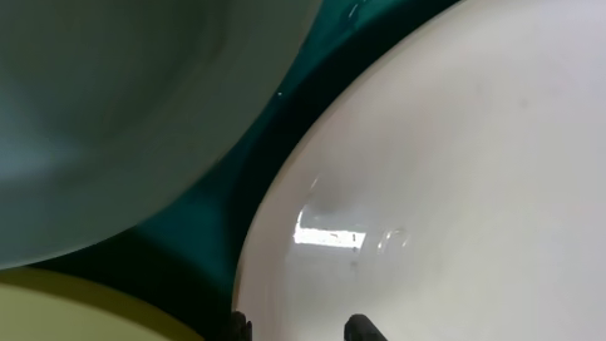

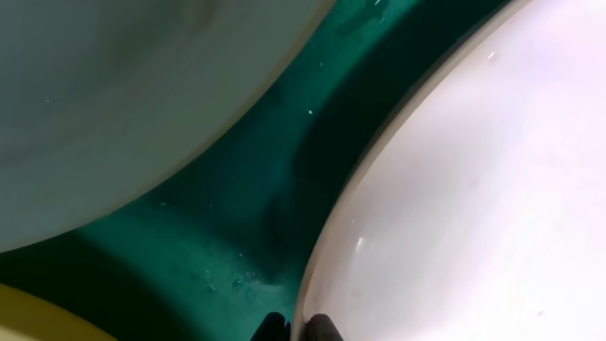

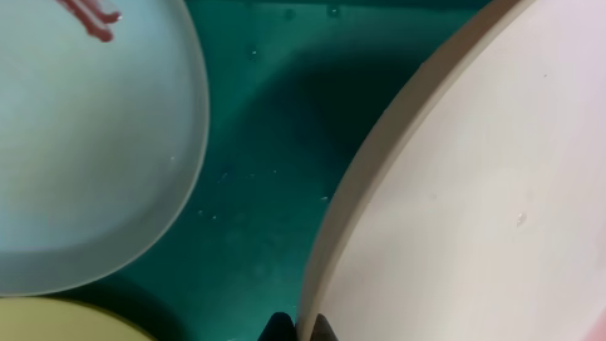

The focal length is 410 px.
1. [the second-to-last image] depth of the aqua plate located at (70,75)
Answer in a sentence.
Its depth is about 0.075 meters.
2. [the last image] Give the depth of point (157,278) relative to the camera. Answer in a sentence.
It's about 0.216 meters away.
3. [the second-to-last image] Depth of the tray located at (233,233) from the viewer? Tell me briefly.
Depth: 0.097 meters.
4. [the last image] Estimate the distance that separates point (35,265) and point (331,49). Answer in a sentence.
It's about 0.183 meters.
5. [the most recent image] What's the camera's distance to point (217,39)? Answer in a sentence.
It's roughly 0.195 meters from the lens.
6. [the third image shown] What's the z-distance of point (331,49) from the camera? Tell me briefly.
0.204 meters or so.
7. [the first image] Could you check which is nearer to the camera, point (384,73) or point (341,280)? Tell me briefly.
Point (384,73), I think.
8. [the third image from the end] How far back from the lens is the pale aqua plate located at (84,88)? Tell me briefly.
Maybe 0.096 meters.
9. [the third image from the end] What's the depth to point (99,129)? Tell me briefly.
Close to 0.100 meters.
